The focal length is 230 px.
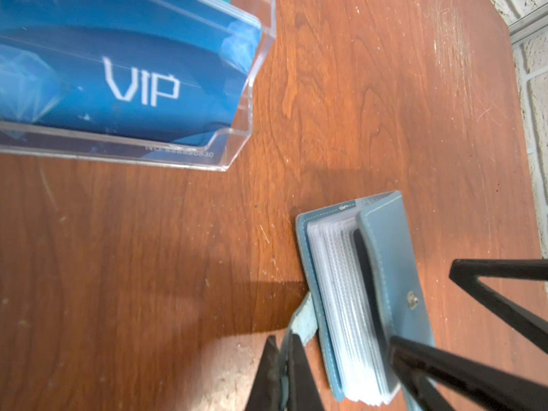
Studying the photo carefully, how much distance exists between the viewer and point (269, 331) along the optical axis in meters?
0.121

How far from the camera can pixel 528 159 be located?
46.5 centimetres

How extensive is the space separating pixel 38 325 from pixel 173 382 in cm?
5.2

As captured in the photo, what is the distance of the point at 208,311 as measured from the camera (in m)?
0.108

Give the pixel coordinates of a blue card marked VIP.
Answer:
(139, 89)

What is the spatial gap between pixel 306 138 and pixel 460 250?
22.4 centimetres

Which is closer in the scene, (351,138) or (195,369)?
(195,369)

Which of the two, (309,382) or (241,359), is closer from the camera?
(309,382)

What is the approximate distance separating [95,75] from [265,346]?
0.099m

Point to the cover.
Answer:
(387, 256)

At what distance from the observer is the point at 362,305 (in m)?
0.112

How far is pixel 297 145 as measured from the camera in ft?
0.487

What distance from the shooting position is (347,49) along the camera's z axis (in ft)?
0.619

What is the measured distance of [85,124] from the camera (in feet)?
0.274

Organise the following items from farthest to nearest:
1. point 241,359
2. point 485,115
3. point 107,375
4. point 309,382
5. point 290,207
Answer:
point 485,115
point 290,207
point 241,359
point 107,375
point 309,382

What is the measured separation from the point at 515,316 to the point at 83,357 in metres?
0.223

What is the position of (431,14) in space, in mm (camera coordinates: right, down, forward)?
(191, -216, 281)

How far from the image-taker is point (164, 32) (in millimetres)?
70

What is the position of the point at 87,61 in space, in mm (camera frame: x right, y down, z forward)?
(-53, -38, 70)
